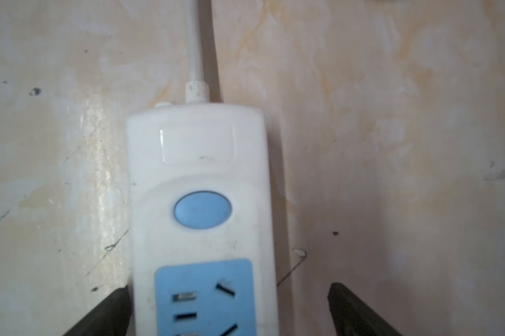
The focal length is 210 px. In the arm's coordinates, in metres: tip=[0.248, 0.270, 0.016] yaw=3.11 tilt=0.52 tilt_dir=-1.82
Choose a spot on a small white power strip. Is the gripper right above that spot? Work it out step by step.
Small white power strip: pixel (200, 207)
Where the gripper would land: (225, 296)
Gap right in the image ≈ -0.011 m
Gap up in the image ≈ 0.040 m
Image right, in the arm's axes = (cos(yaw), sin(yaw)) = (cos(3.11), sin(3.11)) = (-1.000, 0.032)
Image up, in the arm's axes = (-sin(yaw), cos(yaw)) = (-0.032, -1.000)
Move = gap right × image right + gap up × image up = -0.011 × (-1.000, 0.032) + 0.040 × (-0.032, -1.000) = (0.010, -0.040) m
Goal = tip + move = (0.248, 0.270) + (0.010, -0.040) = (0.258, 0.230) m
Length of the move = √(0.010² + (-0.040)²) = 0.041 m
Lined up (within 0.02 m)? 0.041 ≥ 0.02, so no
